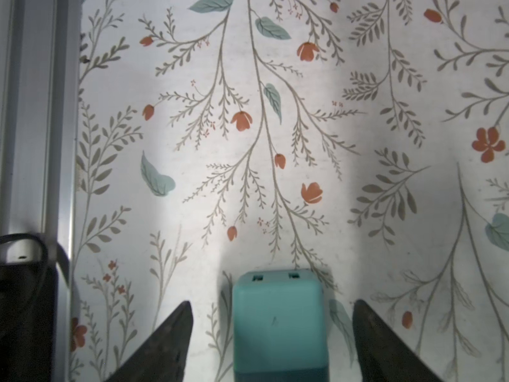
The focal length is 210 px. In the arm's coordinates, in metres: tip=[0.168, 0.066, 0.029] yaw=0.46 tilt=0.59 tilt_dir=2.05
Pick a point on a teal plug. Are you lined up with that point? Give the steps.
Teal plug: at (278, 327)
Going straight down, the gripper lands at: (270, 314)
Offset right in the image ≈ 0.004 m
Offset up in the image ≈ -0.004 m
Image right, in the arm's axes = (cos(yaw), sin(yaw)) = (cos(0.46), sin(0.46)) = (0.896, 0.444)
Image up, in the arm's axes = (-sin(yaw), cos(yaw)) = (-0.444, 0.896)
Move = offset right × image right + offset up × image up = 0.004 × (0.896, 0.444) + (-0.004) × (-0.444, 0.896) = (0.005, -0.002) m
New position = tip + move = (0.168, 0.066) + (0.005, -0.002) = (0.173, 0.064) m
Distance to move = √(0.005² + (-0.002)²) = 0.005 m
Lined up (within 0.02 m)? 0.005 < 0.02, so yes
